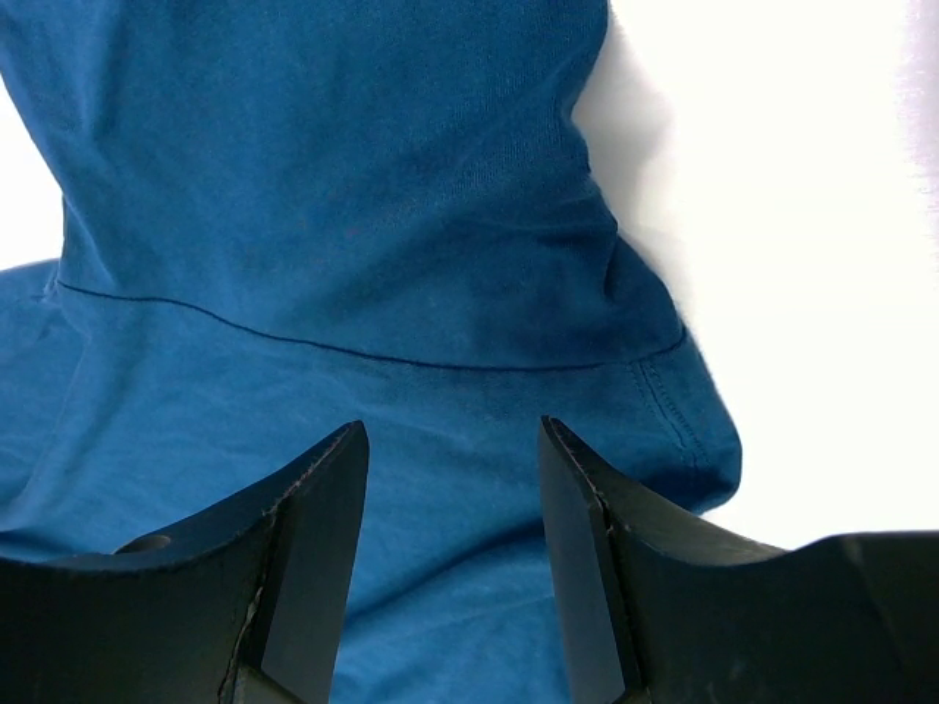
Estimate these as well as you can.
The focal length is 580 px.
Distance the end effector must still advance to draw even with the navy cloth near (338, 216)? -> 6.1 cm ahead.
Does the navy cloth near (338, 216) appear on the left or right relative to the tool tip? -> Left, as far as I can tell.
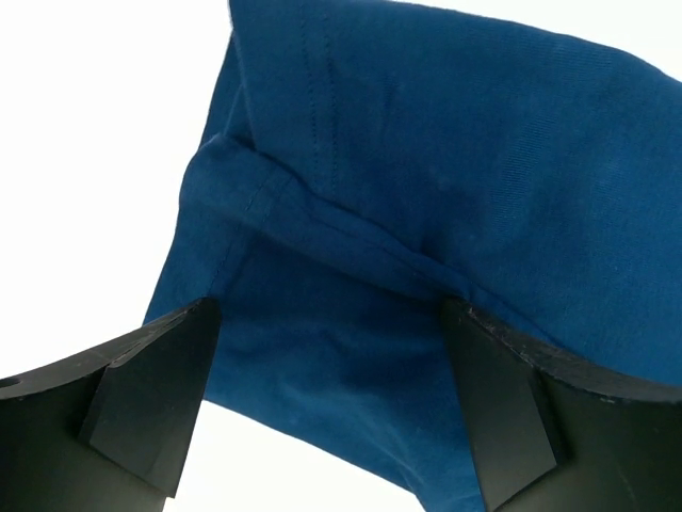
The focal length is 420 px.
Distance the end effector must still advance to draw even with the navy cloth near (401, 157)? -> 2.8 cm ahead.
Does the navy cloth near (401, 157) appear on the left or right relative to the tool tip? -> Right, as far as I can tell.
